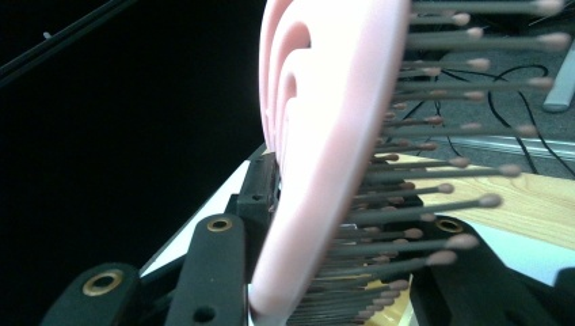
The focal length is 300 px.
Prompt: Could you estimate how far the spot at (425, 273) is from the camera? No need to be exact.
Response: 0.06 m

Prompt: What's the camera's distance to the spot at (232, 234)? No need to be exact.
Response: 0.07 m

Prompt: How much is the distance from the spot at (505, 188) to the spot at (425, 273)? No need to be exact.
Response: 0.35 m

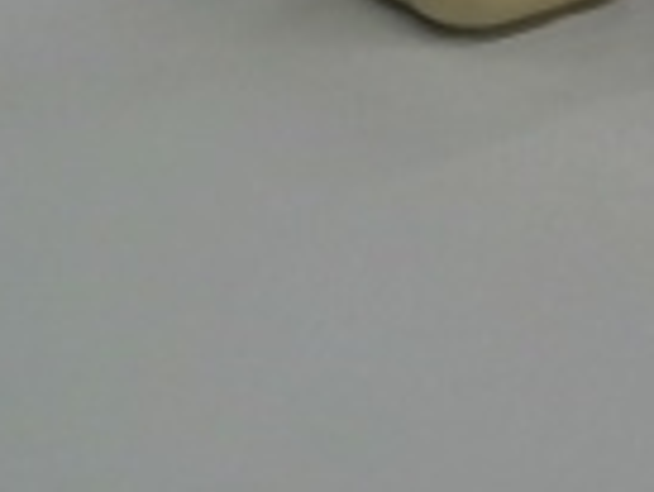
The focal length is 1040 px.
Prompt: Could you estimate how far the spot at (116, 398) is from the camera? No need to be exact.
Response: 0.20 m

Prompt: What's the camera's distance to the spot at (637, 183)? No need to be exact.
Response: 0.26 m

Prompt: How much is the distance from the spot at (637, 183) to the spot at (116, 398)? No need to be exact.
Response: 0.14 m

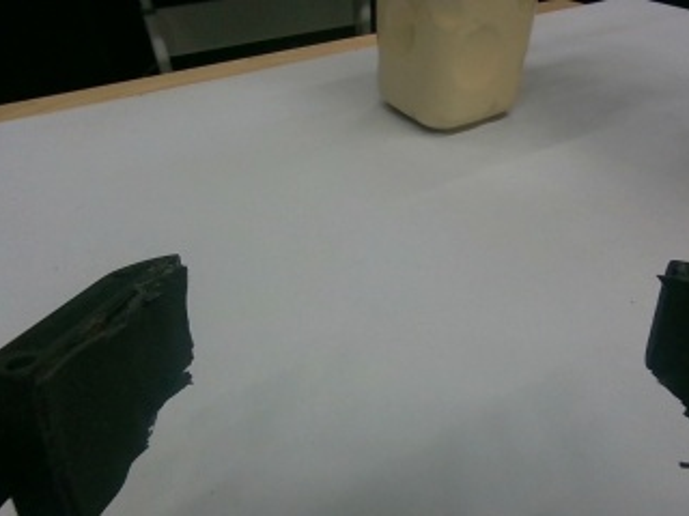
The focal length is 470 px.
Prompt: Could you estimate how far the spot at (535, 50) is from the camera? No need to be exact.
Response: 0.43 m

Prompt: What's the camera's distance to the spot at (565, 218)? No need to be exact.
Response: 0.24 m

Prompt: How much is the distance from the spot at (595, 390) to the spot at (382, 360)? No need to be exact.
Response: 0.08 m

